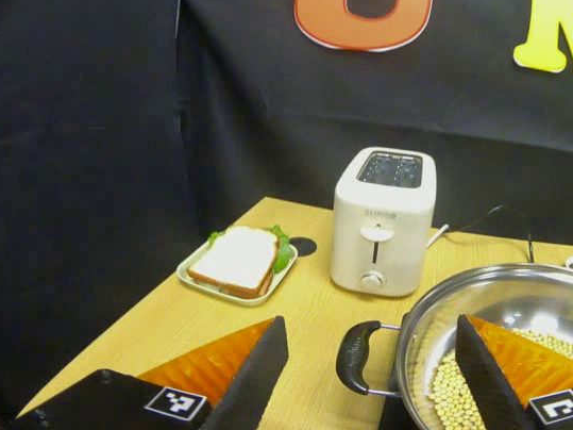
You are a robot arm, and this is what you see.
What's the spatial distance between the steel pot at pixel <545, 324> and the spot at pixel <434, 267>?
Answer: About 211 millimeters.
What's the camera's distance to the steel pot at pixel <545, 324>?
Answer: 274 millimeters.
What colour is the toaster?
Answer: The toaster is white.
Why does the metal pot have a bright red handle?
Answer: The handle on the pot is actually black, not red.
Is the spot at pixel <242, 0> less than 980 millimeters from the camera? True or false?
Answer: true
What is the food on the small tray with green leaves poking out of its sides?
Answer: A sandwich
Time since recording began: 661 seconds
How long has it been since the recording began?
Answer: 661 seconds
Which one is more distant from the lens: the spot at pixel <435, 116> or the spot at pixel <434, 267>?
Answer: My answer is the spot at pixel <435, 116>.
